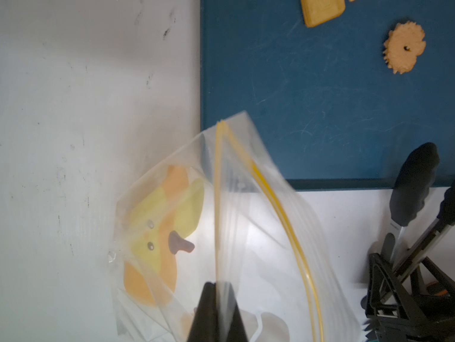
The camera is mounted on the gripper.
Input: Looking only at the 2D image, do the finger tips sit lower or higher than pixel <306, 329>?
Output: The finger tips are higher in the 2D image.
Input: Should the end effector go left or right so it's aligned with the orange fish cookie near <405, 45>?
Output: Right, as far as I can tell.
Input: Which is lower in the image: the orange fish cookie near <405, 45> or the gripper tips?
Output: The gripper tips are lower in the image.
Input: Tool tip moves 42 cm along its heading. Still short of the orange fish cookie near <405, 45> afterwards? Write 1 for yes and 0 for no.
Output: 0
